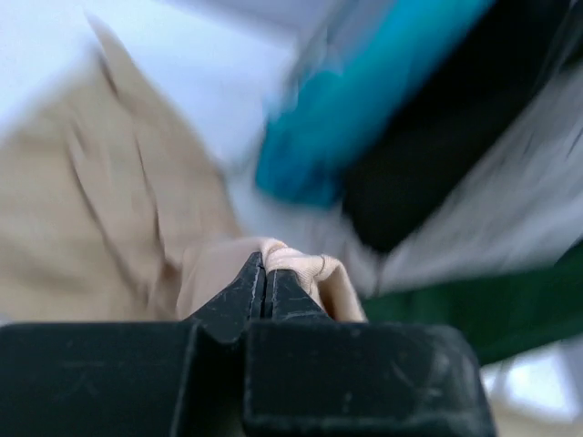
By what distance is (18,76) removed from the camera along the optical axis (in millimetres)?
428

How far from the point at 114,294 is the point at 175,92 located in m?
0.303

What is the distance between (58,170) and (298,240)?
30.4 cm

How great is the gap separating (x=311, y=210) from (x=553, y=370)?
1.693 ft

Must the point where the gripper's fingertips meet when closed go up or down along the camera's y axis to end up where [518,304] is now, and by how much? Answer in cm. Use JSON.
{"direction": "down", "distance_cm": 4.8}

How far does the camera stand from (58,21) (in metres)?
0.485

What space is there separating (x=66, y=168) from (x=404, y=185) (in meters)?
0.367

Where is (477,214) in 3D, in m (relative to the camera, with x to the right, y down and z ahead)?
(0.231, -0.009, 0.424)

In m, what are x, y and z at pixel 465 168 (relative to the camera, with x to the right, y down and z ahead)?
(0.137, -0.040, 0.269)

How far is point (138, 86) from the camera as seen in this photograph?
48.4 centimetres

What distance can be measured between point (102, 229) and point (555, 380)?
750 mm

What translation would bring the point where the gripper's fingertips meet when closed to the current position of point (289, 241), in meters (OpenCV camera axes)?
(0.012, 0.010, 0.344)

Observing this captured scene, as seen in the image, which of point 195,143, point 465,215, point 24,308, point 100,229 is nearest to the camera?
point 24,308

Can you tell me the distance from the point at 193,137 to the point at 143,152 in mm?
73

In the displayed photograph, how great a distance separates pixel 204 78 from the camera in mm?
555

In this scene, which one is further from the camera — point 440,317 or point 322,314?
point 440,317

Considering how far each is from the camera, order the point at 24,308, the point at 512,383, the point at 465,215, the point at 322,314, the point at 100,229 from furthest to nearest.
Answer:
the point at 512,383
the point at 465,215
the point at 100,229
the point at 24,308
the point at 322,314

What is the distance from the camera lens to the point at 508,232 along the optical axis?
0.375 metres

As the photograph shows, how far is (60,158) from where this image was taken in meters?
0.408

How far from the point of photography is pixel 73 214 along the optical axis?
0.389 meters

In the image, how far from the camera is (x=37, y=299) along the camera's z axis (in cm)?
34.3

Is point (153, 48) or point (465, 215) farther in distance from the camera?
point (153, 48)

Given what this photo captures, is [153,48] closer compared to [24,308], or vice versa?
[24,308]

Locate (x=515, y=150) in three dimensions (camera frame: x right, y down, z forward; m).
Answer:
(0.289, -0.089, 0.444)

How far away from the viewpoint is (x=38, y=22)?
47.2 cm

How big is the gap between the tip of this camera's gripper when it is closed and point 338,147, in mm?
147

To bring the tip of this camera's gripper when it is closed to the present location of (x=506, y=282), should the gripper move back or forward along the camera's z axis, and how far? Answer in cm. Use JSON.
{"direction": "forward", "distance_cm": 13.6}
